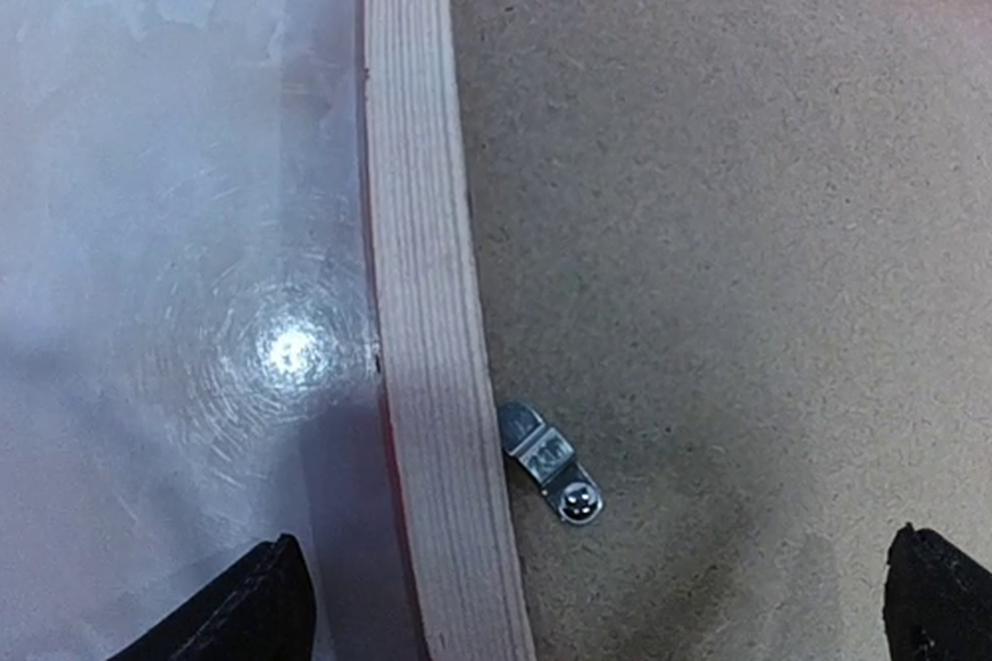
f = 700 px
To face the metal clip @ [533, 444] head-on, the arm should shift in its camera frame up.
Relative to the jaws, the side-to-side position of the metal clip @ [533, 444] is 1 cm to the left.
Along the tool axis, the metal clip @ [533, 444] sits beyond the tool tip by 2 cm.
